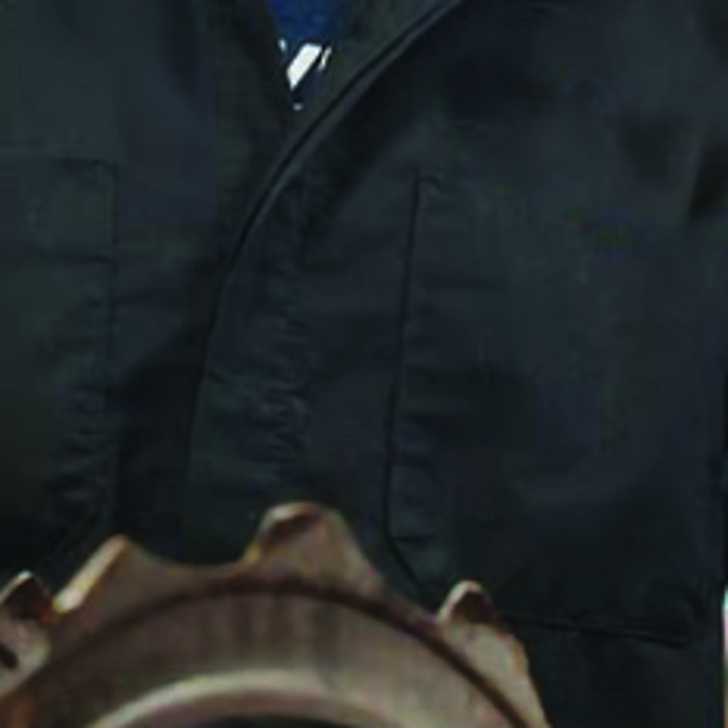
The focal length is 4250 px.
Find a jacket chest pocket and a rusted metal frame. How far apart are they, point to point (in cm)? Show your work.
Jacket chest pocket: at (563, 407), depth: about 163.7 cm
Rusted metal frame: at (167, 688), depth: about 114.5 cm
Difference in the image plane: about 18.5 cm
Depth difference = 163.7 - 114.5 = 49.2 cm
Total distance = sqrt(difference in the image plane^2 + depth difference^2) = sqrt(18.5^2 + 49.2^2) = 52.6 cm
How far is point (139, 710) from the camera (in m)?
1.134
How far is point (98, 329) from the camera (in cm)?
160.7
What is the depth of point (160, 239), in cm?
160.9
